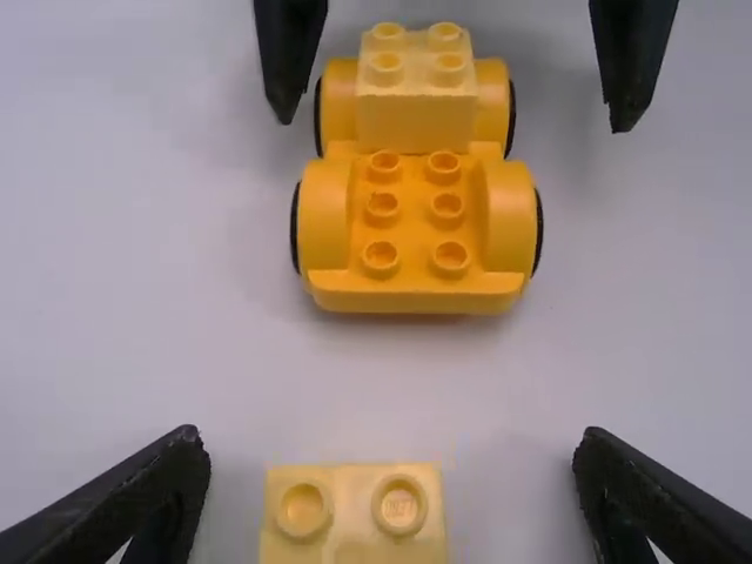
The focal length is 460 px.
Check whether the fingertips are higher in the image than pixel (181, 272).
No

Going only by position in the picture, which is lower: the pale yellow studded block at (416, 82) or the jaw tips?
The jaw tips

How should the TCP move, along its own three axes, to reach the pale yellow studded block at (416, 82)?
Right: 0.7cm / up: 6.8cm / forward: 6.0cm

